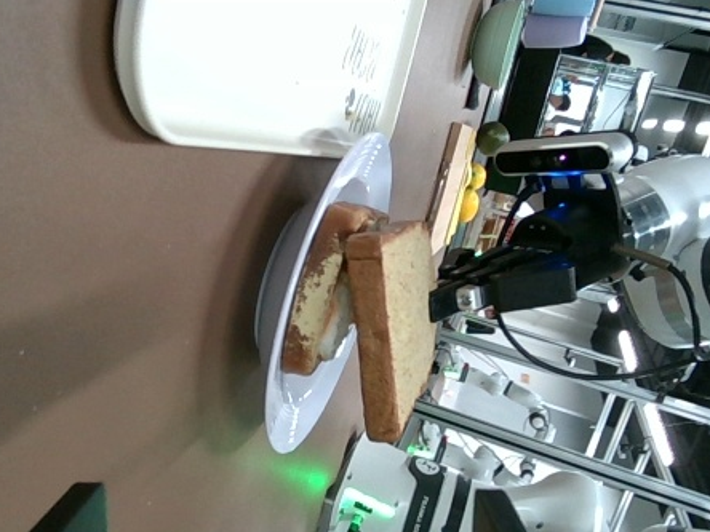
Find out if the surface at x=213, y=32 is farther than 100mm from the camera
Yes
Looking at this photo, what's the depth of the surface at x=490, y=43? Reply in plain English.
The camera is 932mm from the surface at x=490, y=43.
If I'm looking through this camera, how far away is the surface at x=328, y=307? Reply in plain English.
Estimated at 341mm.
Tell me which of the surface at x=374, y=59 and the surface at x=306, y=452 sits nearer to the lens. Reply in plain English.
The surface at x=374, y=59, by the look of it.
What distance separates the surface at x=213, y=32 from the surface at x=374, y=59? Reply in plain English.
About 242mm apart.
